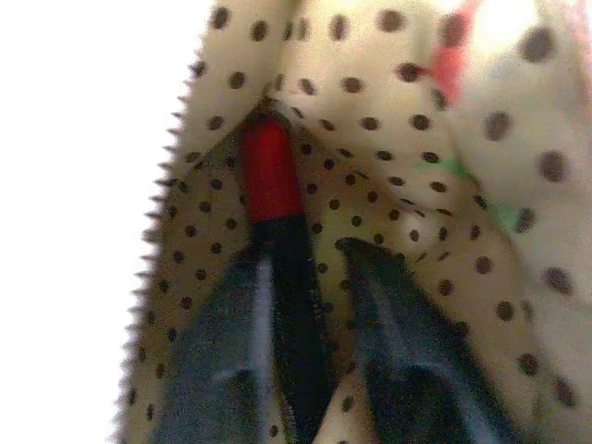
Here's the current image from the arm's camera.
Estimate the distance between the camera and the red marker at (271, 176). I need it in cm.
Answer: approximately 9.4 cm
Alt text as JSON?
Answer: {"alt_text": "Dark gripper jaws reaching into a cream polka-dot pouch toward a black and red pen-like object"}
What's the distance to pixel (239, 309) from the camera position? I need it in cm.
Answer: approximately 6.9 cm
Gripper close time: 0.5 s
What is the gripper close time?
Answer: The gripper close time is 0.5 s.
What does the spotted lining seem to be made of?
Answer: It seems to be made of thin fabric.
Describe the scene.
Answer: A gripper's two dark jaws reach into an open zippered pouch with a cream lining and dark brown dots. Between them lies a long black object with a red end, which looks like a pen or marker. The area to the left of the pouch is plain bright white.
